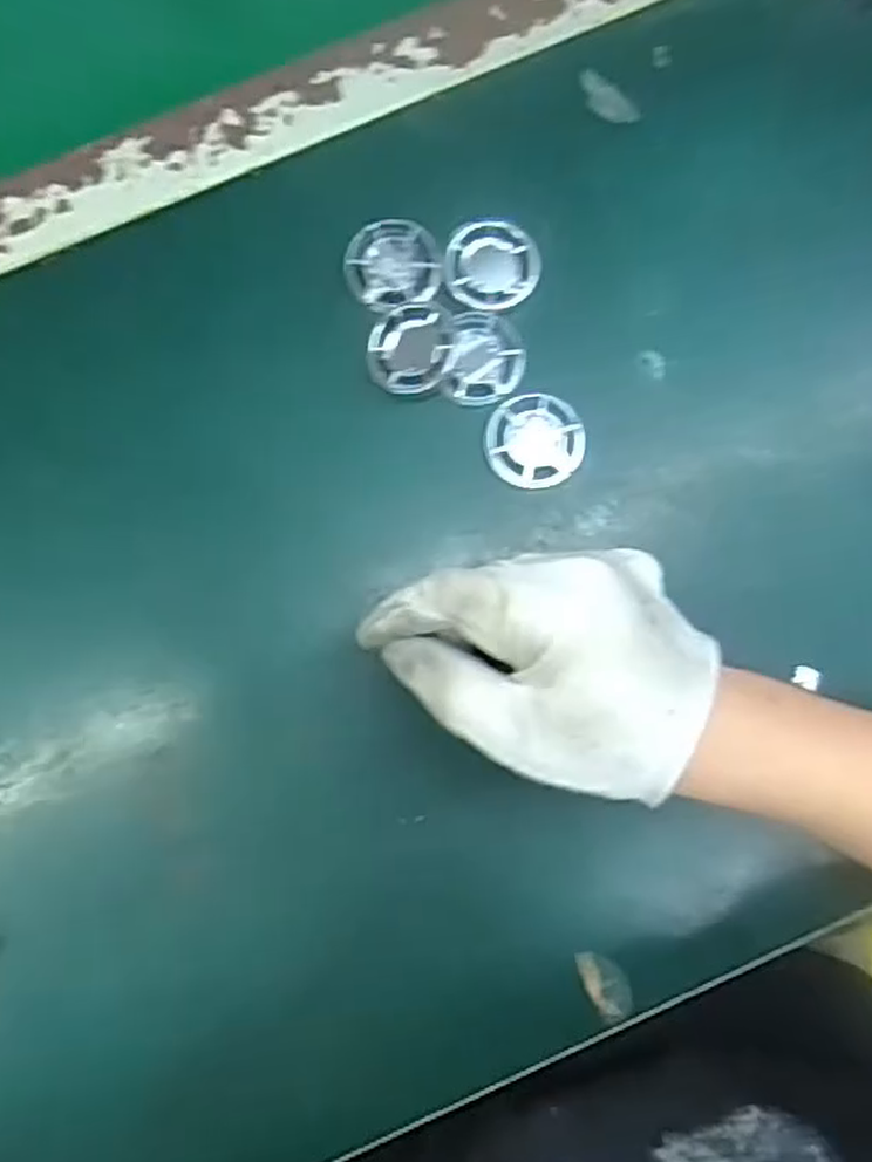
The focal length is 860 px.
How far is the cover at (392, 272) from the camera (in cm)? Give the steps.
Opposite edges: (343, 266), (441, 266)
True size ≈ 4.3 cm
Size in pixels = 441 − 343 = 98 px
Distance = focal length × true size ÷ size in pixels = 860 × 4.3 ÷ 98 = 37.7 cm
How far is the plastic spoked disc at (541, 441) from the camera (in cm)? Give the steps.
Opposite edges: (483, 441), (586, 441)
True size ≈ 4.4 cm
Size in pixels = 586 − 483 = 103 px
Distance = focal length × true size ÷ size in pixels = 860 × 4.4 ÷ 103 = 36.7 cm
